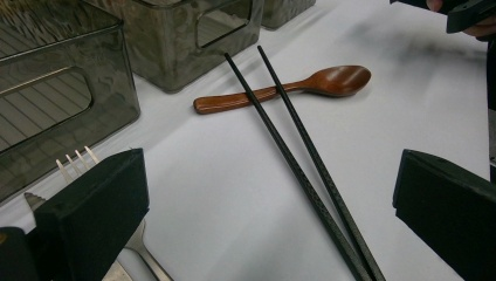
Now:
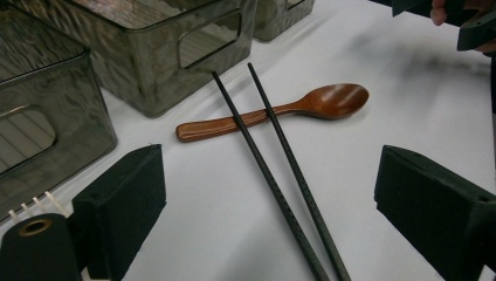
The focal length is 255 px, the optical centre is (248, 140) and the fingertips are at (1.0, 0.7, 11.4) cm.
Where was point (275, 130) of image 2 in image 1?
[286, 106]
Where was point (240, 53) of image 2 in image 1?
[249, 38]
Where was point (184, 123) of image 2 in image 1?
[200, 97]
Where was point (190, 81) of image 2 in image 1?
[204, 62]
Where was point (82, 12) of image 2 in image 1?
out of view
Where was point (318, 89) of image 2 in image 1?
[323, 70]
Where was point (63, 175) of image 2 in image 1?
[93, 139]
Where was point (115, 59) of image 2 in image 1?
[139, 37]
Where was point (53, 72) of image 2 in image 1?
[90, 39]
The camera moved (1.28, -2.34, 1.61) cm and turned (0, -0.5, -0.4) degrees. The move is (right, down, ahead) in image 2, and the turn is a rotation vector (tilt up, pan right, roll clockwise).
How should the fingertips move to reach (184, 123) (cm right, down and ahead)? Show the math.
In image 1: (200, 97)
Lens distortion: small
With the camera's turn undone = (200, 97) rotated by (0, 0.5, 0.4) degrees = (203, 97)
Disparity in y = 97 - 123 = -26 px
Pixels from centre = 97 - 140 = -43 px
Depth = (focal length * move down - pixels from centre * move ahead) / disparity = (255 * (-2.34) - (-43) * 1.61) / (-26) = (-596.7 - (-69.23)) / (-26) = -527.47 / (-26) = 20.3 cm
Right of the camera = (x - centre x) * depth / focal length = (184 - 248) * 20.3 / 255 = -5.1 cm
Down from the camera = (y - centre y) * depth / focal length = (123 - 140) * 20.3 / 255 = -1.4 cm
From the fingertips = (right, down, depth) - fingertips = (-5.1, -1.4, 20.3) - (1.0, 0.7, 11.4) = (-6.1, -2.1, 8.9) cm
If I closed now, would that point be between the fingertips? no
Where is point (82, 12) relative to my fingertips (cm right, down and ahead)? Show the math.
In image 1: out of view, so can't triangulate
Depth by eye: about 17.5 cm
Right of the camera: about -11.5 cm
Down from the camera: about -8.9 cm
From the fingertips = (right, down, depth) - fingertips = (-11.5, -8.9, 17.5) - (1.0, 0.7, 11.4) = (-12.5, -9.6, 6.1) cm
If I closed now, would that point be between the fingertips? no
